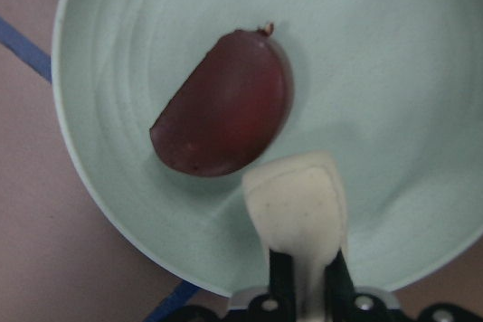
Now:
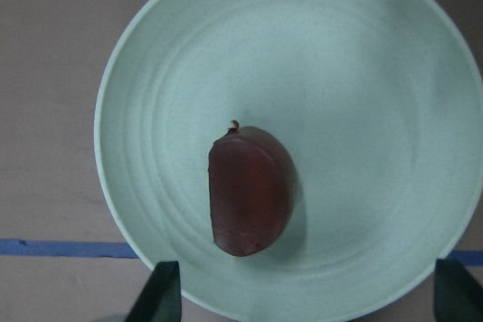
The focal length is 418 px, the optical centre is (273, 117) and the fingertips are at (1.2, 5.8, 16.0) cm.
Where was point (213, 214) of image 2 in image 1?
[173, 103]
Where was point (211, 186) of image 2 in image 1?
[196, 72]
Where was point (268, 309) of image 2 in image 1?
[146, 229]
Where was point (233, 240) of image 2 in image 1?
[173, 143]
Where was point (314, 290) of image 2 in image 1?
[203, 242]
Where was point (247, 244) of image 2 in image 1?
[184, 159]
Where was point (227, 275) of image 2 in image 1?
[129, 166]
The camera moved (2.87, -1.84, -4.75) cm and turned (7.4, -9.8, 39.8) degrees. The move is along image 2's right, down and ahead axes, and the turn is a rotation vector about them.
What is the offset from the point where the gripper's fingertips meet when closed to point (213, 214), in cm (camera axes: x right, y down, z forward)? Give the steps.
Same point in image 1: (173, 103)
Lens distortion: small
Corrected for the turn = (173, 103) rotated by (-7.4, 9.8, -39.8) degrees = (272, 196)
Parallax in x = 272 - 213 = 59 px
Pixels from centre = 272 - 273 = -1 px
Depth = (focal length * move right - pixels from centre * move ahead) / parallax = (418 * 2.87 - (-1) * (-4.75)) / 59 = (1199.66 - 4.75) / 59 = 1194.91 / 59 = 20.3 cm
Right of the camera = (x - centre x) * depth / focal length = (213 - 273) * 20.3 / 418 = -2.9 cm
Down from the camera = (y - centre y) * depth / focal length = (214 - 117) * 20.3 / 418 = 4.7 cm
From the fingertips = (right, down, depth) - fingertips = (-2.9, 4.7, 20.3) - (1.2, 5.8, 16.0) = (-4.1, -1.1, 4.3) cm
Would closing now pinch that exact spot? no
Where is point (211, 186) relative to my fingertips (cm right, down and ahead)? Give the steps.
Same point in image 1: (196, 72)
Lens distortion: small
Corrected for the turn = (196, 72) rotated by (-7.4, 9.8, -39.8) degrees = (270, 157)
Parallax in x = 270 - 211 = 59 px
Pixels from centre = 270 - 273 = -3 px
Depth = (focal length * move right - pixels from centre * move ahead) / parallax = (418 * 2.87 - (-3) * (-4.75)) / 59 = (1199.66 - 14.25) / 59 = 1185.41 / 59 = 20.1 cm
Right of the camera = (x - centre x) * depth / focal length = (211 - 273) * 20.1 / 418 = -3.0 cm
Down from the camera = (y - centre y) * depth / focal length = (186 - 117) * 20.1 / 418 = 3.3 cm
From the fingertips = (right, down, depth) - fingertips = (-3.0, 3.3, 20.1) - (1.2, 5.8, 16.0) = (-4.2, -2.5, 4.1) cm
Would closing now pinch that exact spot? no
